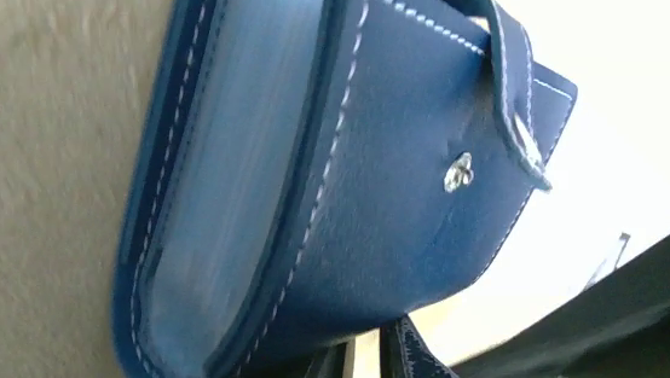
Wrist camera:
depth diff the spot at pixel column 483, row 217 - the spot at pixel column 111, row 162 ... 3.6cm
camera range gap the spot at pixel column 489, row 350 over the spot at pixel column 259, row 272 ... 7.8cm
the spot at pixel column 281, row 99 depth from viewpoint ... 7.3cm
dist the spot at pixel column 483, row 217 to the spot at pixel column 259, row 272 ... 6.1cm
